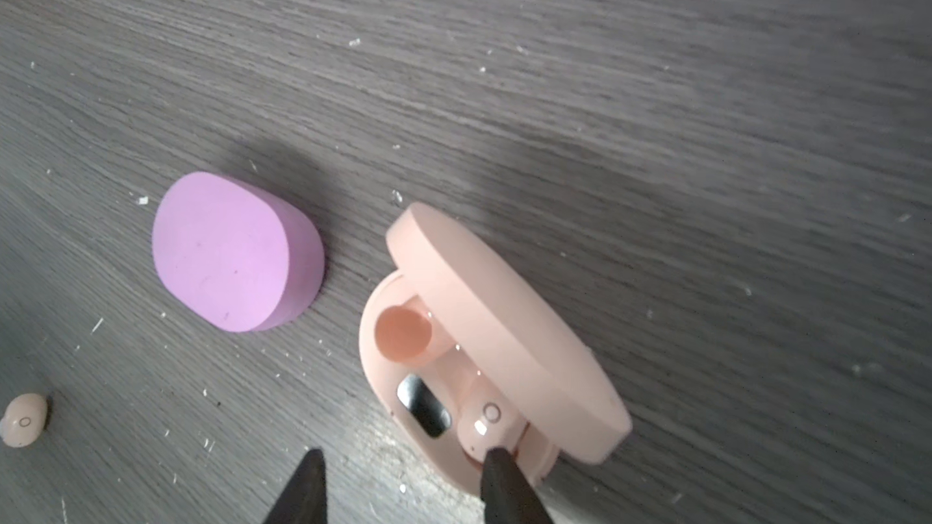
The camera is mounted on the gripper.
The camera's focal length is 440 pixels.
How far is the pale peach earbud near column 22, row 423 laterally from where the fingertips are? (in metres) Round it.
left by 0.17 metres
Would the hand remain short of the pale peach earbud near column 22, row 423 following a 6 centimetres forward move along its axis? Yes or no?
yes
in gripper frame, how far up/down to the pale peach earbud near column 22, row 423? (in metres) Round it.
down by 0.08 metres
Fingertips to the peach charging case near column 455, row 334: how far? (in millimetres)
approximately 38 millimetres
